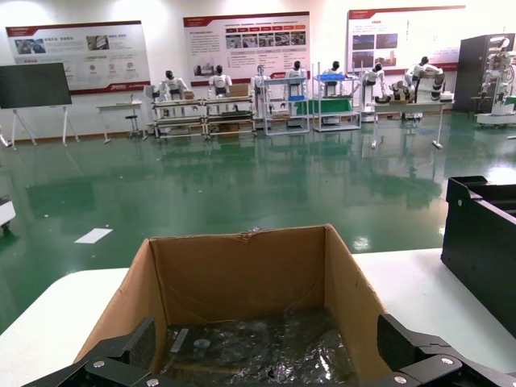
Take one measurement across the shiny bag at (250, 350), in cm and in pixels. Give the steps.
True span ≈ 21.3 cm
Edge pixels: (167, 357), (343, 344)
Apparent span = √((343 − 167)² + (357 − 344)²) = 176 px
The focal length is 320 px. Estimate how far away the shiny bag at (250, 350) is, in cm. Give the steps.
Distance = focal length × true span ÷ apparent span = 320 × 21.3 ÷ 176 = 38.7 cm
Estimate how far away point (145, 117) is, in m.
6.741
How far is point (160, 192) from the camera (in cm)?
347.5
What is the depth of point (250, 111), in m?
6.428
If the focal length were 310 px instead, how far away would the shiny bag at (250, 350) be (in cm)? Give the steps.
Distance = focal length × true span ÷ apparent span = 310 × 21.3 ÷ 176 = 37.5 cm
